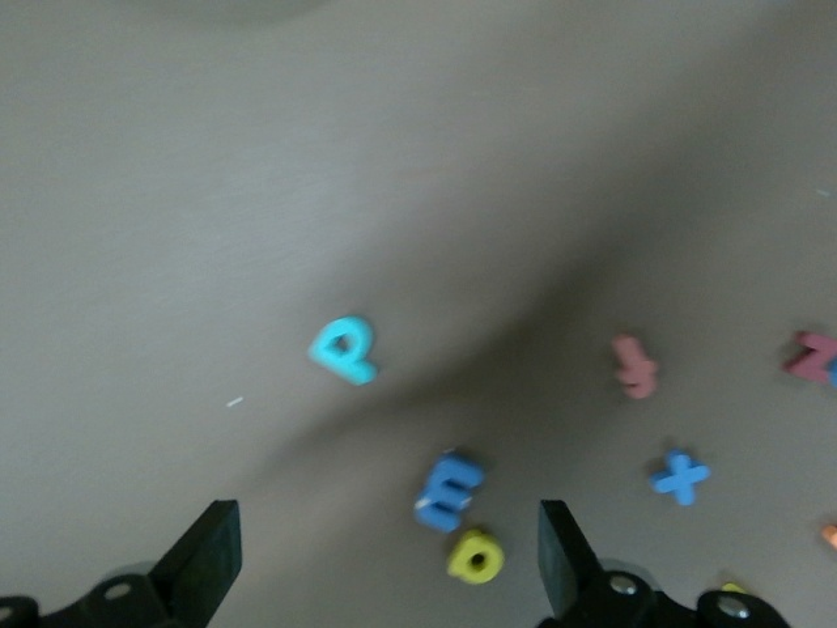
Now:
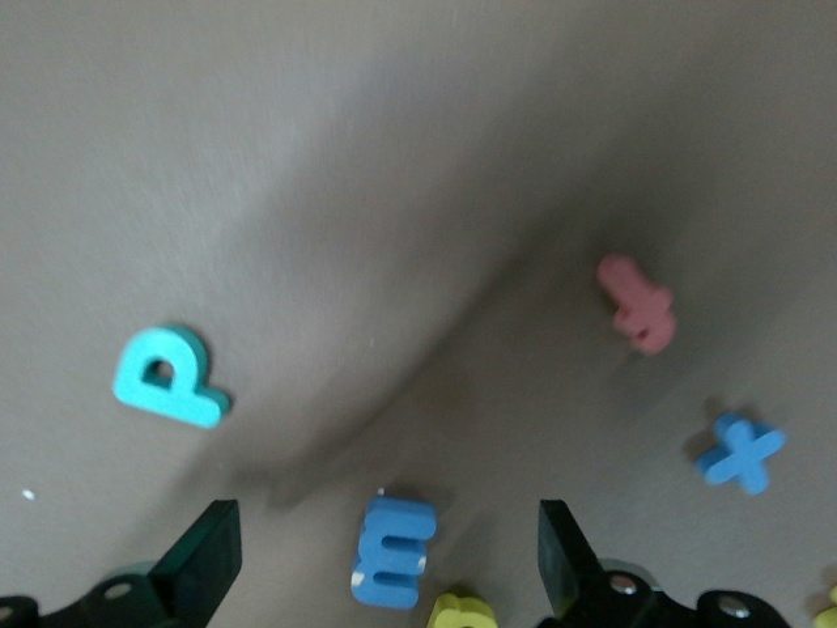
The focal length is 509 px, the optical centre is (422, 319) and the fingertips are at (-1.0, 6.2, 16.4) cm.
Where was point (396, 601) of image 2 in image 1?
[442, 524]
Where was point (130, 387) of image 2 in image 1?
[317, 351]
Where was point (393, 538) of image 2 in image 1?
[450, 483]
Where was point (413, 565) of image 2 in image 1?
[460, 503]
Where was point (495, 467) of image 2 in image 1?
[525, 450]
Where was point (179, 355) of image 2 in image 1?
[356, 335]
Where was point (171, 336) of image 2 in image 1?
[355, 323]
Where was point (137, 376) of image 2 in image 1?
[325, 344]
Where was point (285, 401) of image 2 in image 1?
[408, 378]
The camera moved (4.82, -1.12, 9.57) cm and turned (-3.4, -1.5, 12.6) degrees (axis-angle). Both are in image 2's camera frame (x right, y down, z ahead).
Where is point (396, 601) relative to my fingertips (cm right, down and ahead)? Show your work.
Match in image 1: (442, 524)
Lens distortion: small
Corrected for the turn = (442, 524) rotated by (3.4, 1.5, -12.6) degrees = (495, 480)
Disparity in y = 480 − 601 = -121 px
Pixels from centre = 480 − 319 = 161 px
Depth = (focal length × move down − pixels from centre × move ahead) / disparity = (509 × (-1.12) − 161 × 9.57) / (-121) = (-570.08 − 1540.77) / (-121) = -2110.85 / (-121) = 17.4 cm
Right of the camera = (x − centre x) × depth / focal length = (396 − 422) × 17.4 / 509 = -0.9 cm
Down from the camera = (y − centre y) × depth / focal length = (601 − 319) × 17.4 / 509 = 9.6 cm
From the fingertips = (right, down, depth) − fingertips = (-0.9, 9.6, 17.4) − (-1.0, 6.2, 16.4) = (0.1, 3.4, 1.0) cm
Between the fingers? no
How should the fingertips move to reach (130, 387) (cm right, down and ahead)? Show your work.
Match in image 1: (317, 351)
Lens distortion: small
Corrected for the turn = (317, 351) rotated by (3.4, 1.5, -12.6) degrees = (337, 341)
Disparity in x = 337 − 130 = 207 px
Pixels from centre = 337 − 422 = -85 px
Depth = (focal length × move right − pixels from centre × move ahead) / disparity = (509 × 4.82 − (-85) × 9.57) / 207 = (2453.38 − (-813.45)) / 207 = 3266.83 / 207 = 15.8 cm
Right of the camera = (x − centre x) × depth / focal length = (130 − 422) × 15.8 / 509 = -9.1 cm
Down from the camera = (y − centre y) × depth / focal length = (387 − 319) × 15.8 / 509 = 2.1 cm
From the fingertips = (right, down, depth) − fingertips = (-9.1, 2.1, 15.8) − (-1.0, 6.2, 16.4) = (-8.1, -4.1, -0.6) cm
Between the fingers? no
